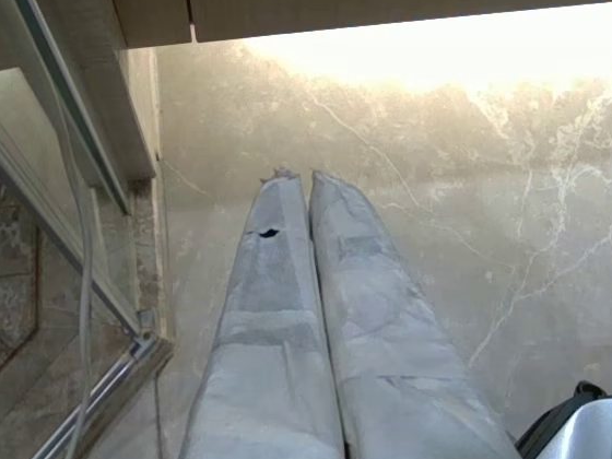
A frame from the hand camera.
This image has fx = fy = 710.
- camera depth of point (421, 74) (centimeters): 86
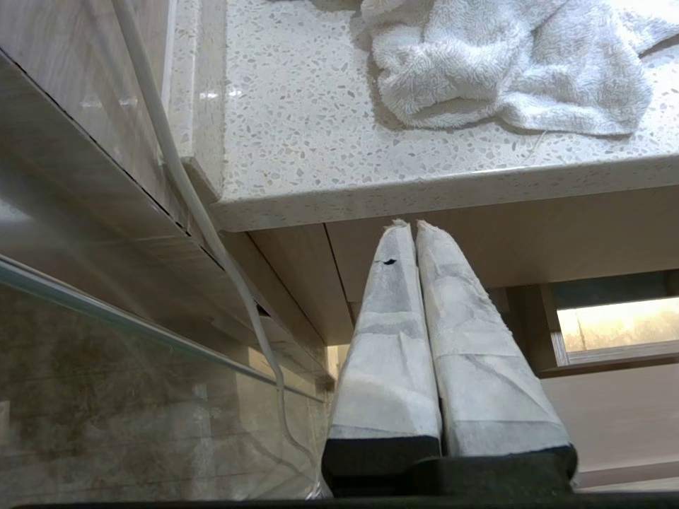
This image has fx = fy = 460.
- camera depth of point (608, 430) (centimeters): 71
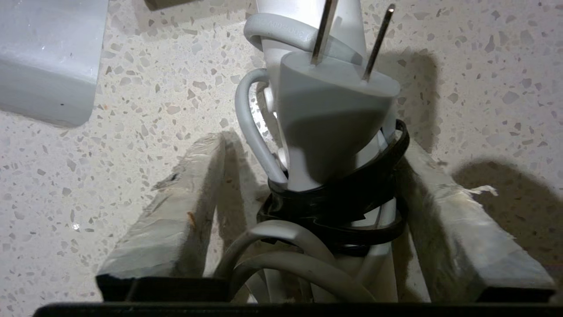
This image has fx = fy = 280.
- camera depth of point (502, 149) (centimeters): 12
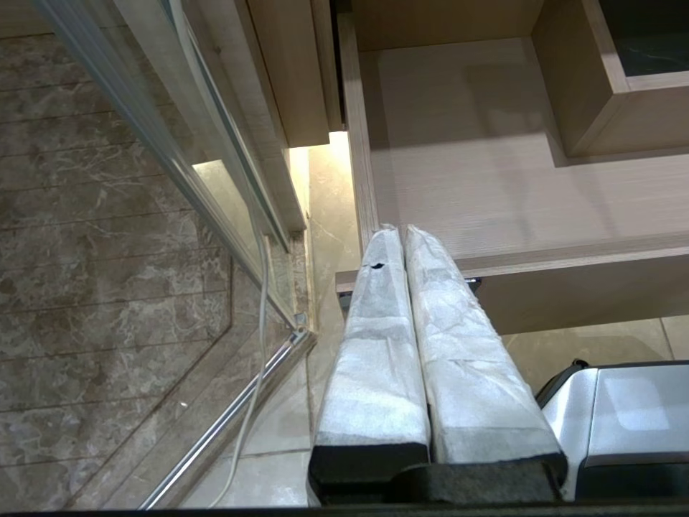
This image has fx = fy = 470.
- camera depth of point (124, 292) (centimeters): 78
